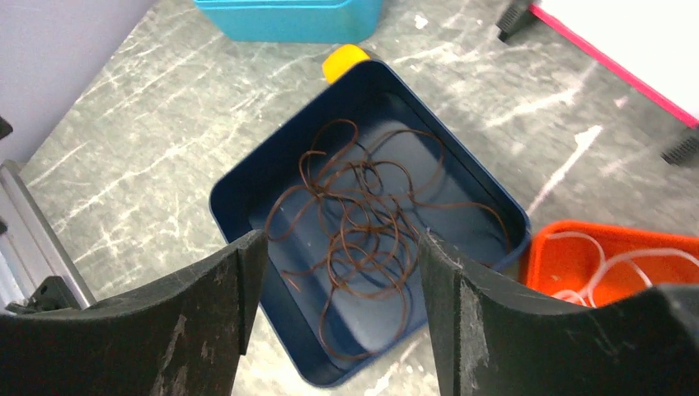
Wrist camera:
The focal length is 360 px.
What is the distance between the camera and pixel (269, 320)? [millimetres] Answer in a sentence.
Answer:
It's about 251 mm away.
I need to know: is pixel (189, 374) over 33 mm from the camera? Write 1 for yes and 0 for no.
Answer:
1
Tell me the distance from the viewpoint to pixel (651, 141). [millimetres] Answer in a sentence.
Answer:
I'd say 258 mm.
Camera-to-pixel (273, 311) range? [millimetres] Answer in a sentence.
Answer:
It's roughly 265 mm from the lens.
